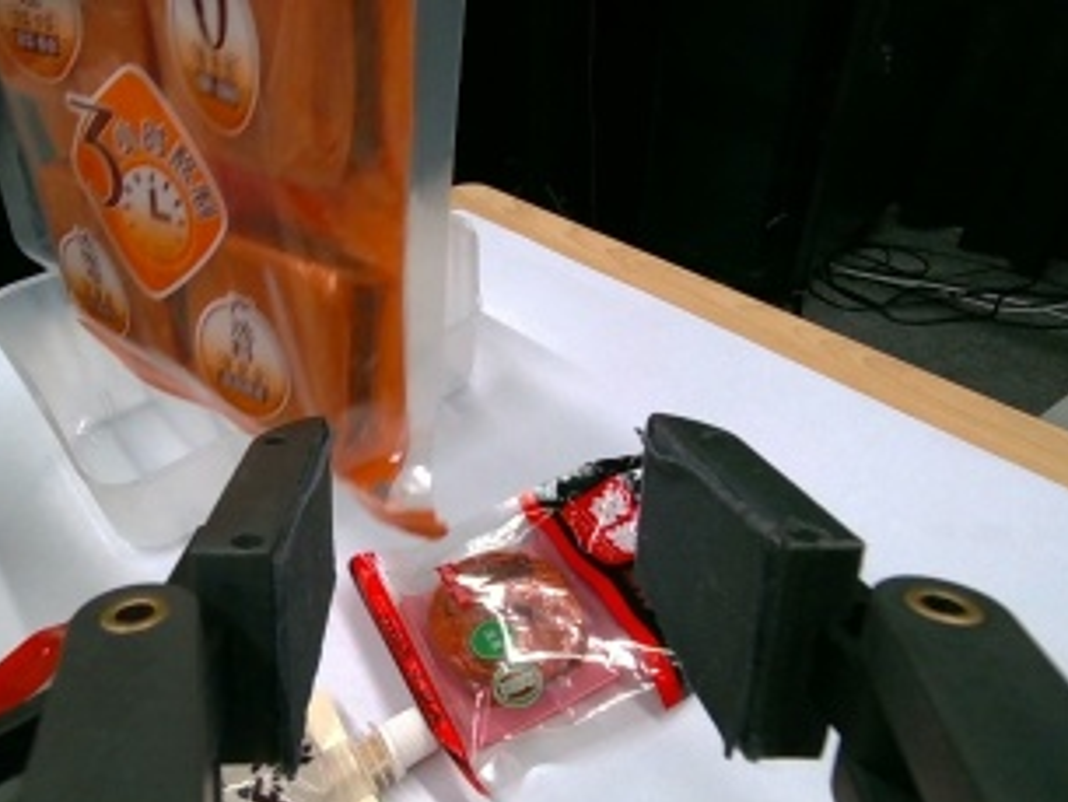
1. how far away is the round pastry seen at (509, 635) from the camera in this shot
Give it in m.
Approximately 0.286 m.
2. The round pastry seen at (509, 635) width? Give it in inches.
It measures about 2.4 in.
